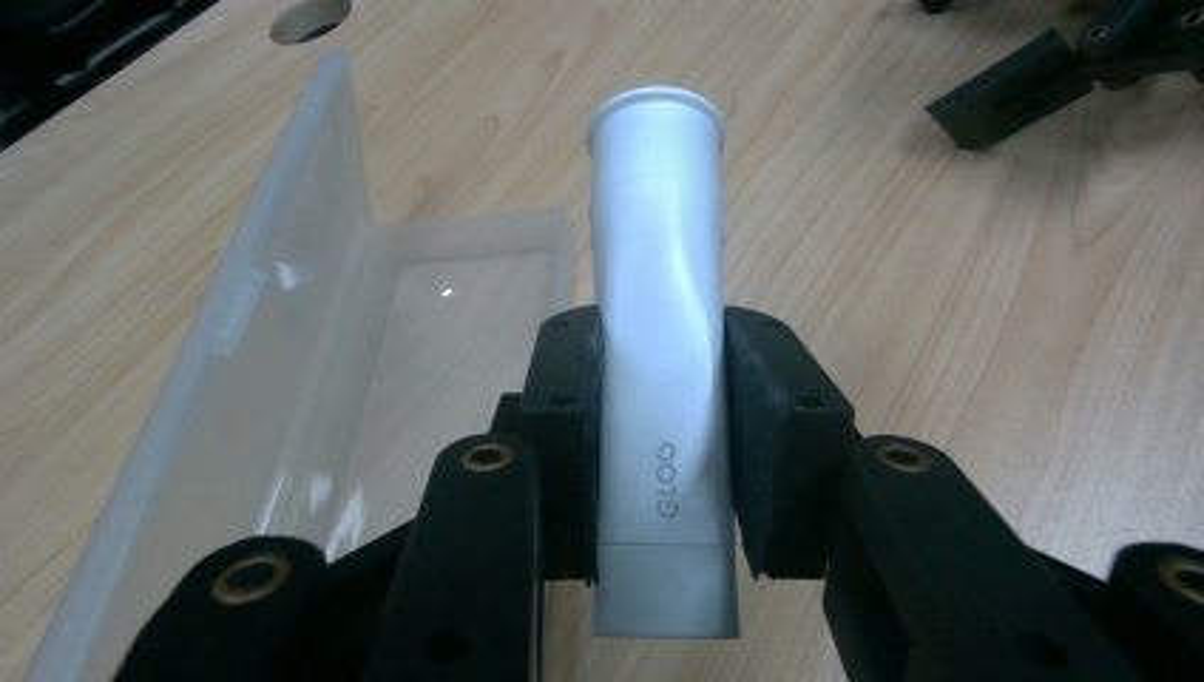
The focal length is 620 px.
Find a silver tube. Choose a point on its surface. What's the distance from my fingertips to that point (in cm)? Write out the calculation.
Where the fingertips would meet: pixel (658, 376), depth ≈ 11.2 cm
Silver tube: pixel (660, 353), depth ≈ 9.1 cm
Ahead = object depth - fingertip depth = 9.1 - 11.2 = -2.1 cm
Right of the fingertips ≈ -0.2 cm
Down from the fingertips ≈ -0.5 cm
Total distance = sqrt(ahead^2 + right^2 + down^2) = sqrt((-2.1)^2 + (-0.2)^2 + (-0.5)^2) = 2.2 cm
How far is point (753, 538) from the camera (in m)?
0.082
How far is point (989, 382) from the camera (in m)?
0.169
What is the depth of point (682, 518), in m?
0.083
